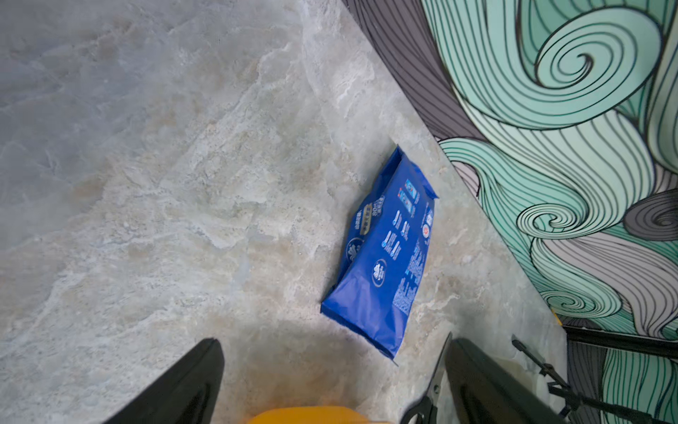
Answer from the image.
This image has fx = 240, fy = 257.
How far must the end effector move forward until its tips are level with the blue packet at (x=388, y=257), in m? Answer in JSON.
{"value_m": 0.154}

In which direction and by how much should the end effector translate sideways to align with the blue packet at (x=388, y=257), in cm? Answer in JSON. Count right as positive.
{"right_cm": 6.1}

